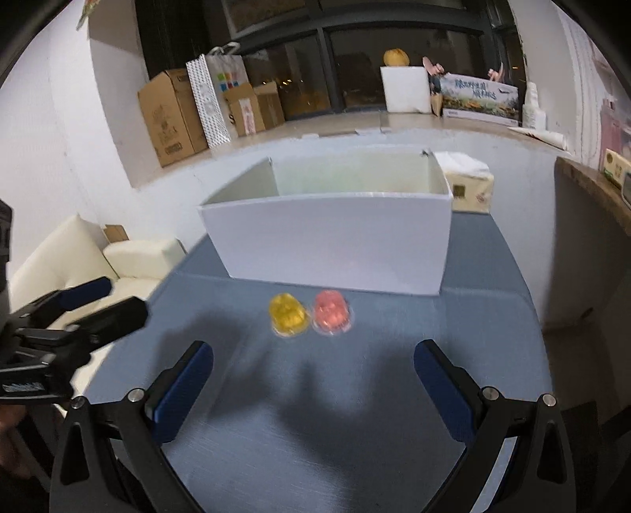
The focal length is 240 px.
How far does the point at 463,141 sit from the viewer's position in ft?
1.284

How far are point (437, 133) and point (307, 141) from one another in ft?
0.963

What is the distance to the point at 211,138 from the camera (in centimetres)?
80.0

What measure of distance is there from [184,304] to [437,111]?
2.810ft

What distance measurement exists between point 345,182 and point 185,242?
2.320 feet

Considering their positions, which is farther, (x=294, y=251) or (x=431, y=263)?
(x=294, y=251)

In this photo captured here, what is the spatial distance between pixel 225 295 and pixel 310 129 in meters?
0.506

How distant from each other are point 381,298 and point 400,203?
117 millimetres

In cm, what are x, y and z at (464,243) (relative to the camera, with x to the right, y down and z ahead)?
(22.7, -4.3, 30.5)

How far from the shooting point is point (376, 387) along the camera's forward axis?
19.0 centimetres

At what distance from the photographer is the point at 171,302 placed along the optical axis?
335 millimetres

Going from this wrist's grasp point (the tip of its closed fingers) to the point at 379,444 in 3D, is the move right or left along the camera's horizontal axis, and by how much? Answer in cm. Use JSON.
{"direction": "right", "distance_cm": 5.3}

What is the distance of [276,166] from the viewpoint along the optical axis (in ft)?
1.376

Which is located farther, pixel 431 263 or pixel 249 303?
pixel 249 303

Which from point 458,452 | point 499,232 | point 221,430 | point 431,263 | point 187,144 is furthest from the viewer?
point 187,144

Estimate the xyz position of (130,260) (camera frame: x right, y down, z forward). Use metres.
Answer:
(-0.830, -0.057, 0.895)

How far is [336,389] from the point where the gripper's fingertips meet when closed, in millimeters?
97

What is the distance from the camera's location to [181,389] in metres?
0.072

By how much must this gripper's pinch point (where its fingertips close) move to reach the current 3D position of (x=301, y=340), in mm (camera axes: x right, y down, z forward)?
(-11, 34, 116)

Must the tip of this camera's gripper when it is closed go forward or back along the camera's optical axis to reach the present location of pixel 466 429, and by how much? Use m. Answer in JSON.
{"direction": "back", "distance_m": 0.075}

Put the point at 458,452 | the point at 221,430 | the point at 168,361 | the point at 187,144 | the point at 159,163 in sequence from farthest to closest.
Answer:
1. the point at 159,163
2. the point at 187,144
3. the point at 168,361
4. the point at 221,430
5. the point at 458,452

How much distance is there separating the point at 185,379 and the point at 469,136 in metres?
0.596

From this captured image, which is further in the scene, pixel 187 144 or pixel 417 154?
pixel 187 144

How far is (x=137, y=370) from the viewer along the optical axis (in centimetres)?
24.2

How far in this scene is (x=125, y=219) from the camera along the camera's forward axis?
2.853ft

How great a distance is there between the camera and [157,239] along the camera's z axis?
0.871m

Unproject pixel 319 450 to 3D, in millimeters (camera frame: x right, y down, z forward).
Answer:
(7, 142, 157)
